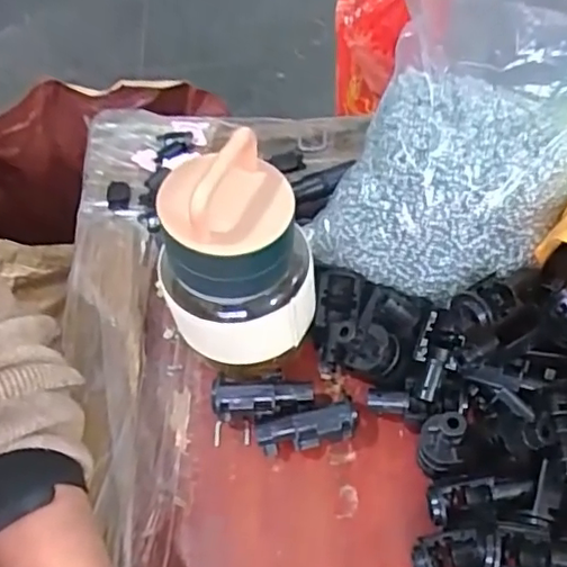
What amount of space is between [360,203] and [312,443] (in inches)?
5.23

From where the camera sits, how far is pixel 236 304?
1.033ft

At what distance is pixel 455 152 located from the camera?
318 mm

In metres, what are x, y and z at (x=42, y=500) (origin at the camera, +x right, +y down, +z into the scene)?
(-0.100, 0.092, 0.278)

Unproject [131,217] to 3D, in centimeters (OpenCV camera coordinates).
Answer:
(-9.3, -3.9, 42.2)

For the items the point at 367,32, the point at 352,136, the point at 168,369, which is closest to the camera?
the point at 168,369

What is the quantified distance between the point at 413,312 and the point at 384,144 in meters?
0.09

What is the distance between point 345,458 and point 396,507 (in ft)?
0.13

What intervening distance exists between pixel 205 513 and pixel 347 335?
4.67 inches

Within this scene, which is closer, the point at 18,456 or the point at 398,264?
the point at 18,456

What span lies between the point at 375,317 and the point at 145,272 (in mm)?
150

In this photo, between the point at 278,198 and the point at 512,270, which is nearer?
the point at 278,198

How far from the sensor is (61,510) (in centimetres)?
27.3

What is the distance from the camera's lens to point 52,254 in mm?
645

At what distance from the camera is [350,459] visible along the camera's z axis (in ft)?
1.11

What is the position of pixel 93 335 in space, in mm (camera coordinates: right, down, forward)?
(-106, 32, 383)

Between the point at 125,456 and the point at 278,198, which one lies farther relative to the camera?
the point at 125,456

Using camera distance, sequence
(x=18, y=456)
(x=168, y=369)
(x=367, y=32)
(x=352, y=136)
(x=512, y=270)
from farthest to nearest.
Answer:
(x=367, y=32) > (x=352, y=136) > (x=168, y=369) > (x=512, y=270) > (x=18, y=456)

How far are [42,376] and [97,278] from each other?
0.379 feet

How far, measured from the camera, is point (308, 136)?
431 mm

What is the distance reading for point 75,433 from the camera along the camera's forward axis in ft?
0.99

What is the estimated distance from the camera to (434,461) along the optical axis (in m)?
0.31

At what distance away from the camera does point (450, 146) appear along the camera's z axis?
1.047ft
